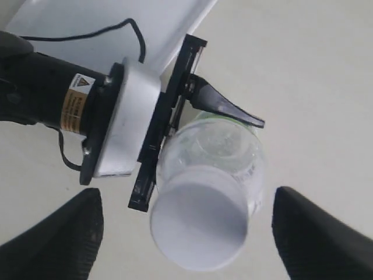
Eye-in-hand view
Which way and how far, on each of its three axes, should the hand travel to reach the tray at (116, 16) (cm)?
left 8.5cm / up 7.8cm / forward 28.9cm
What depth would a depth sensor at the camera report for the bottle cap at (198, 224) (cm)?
11.2cm
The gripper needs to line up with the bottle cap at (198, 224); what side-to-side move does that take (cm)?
right 0.4cm
